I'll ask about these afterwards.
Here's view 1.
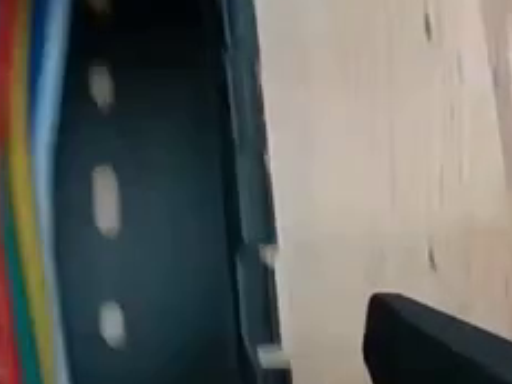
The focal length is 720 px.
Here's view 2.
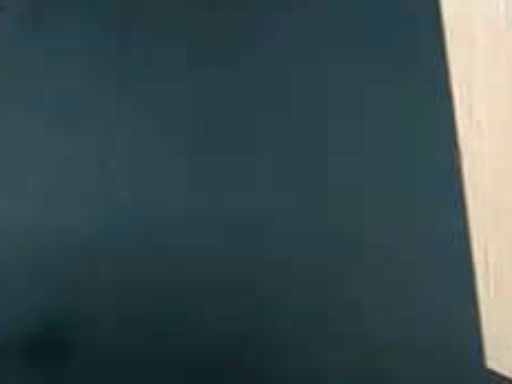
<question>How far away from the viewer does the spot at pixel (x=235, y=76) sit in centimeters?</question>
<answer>~8.0 centimetres</answer>
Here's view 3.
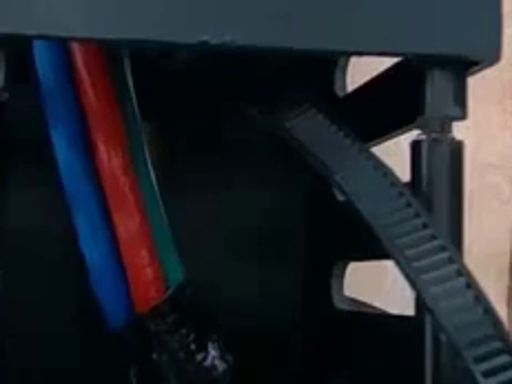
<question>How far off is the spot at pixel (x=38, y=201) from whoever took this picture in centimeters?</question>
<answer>~8.8 centimetres</answer>
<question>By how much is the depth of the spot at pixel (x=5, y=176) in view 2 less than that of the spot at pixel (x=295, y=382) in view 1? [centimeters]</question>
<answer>7.0 centimetres</answer>
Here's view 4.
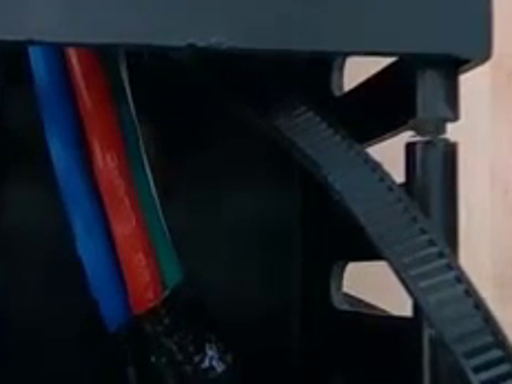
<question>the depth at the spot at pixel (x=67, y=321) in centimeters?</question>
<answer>~9.0 centimetres</answer>
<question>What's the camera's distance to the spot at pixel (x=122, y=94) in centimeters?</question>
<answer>~8.3 centimetres</answer>
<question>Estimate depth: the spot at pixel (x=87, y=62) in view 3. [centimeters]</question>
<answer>~7.7 centimetres</answer>
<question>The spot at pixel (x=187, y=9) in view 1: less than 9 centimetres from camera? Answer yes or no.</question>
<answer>no</answer>
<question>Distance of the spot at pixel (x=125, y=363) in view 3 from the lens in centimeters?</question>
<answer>~9.1 centimetres</answer>
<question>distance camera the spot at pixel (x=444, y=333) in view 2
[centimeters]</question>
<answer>~7.5 centimetres</answer>
